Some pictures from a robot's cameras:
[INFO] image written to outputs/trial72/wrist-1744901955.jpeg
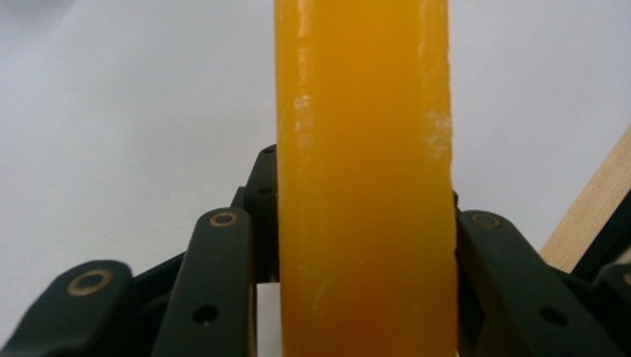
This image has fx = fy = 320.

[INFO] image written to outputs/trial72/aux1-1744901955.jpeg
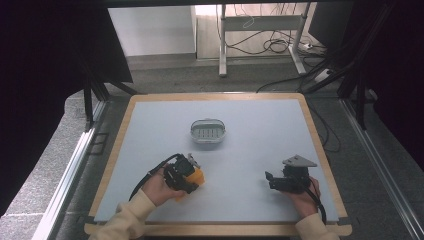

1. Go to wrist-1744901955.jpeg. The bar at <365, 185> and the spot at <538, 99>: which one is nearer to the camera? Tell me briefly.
the bar at <365, 185>
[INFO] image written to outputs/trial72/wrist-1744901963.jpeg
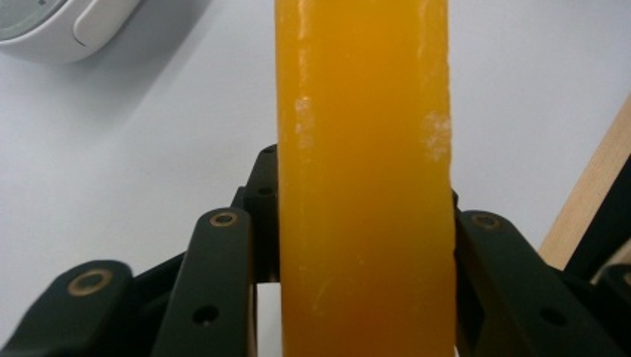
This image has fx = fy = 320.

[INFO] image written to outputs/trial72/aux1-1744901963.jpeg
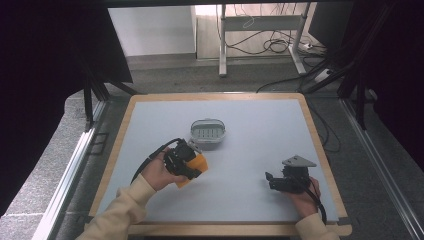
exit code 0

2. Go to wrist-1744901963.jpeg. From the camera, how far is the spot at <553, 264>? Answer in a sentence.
It's roughly 0.189 metres from the lens.
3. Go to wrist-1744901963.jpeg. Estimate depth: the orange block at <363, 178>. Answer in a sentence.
The orange block at <363, 178> sits about 0.069 metres away.
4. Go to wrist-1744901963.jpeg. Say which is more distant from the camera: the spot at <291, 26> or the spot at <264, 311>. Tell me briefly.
The spot at <264, 311>.
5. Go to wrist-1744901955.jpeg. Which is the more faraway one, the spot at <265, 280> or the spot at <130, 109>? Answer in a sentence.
It would be the spot at <130, 109>.
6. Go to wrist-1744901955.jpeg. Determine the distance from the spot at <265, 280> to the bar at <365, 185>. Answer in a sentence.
They're about 0.040 metres apart.
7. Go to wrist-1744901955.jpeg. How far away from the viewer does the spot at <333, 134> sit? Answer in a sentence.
I'd estimate 0.069 metres.
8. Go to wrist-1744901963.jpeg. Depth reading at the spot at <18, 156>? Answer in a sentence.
Its depth is about 0.184 metres.
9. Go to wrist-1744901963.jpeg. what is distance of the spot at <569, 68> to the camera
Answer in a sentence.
It's 0.202 metres away.
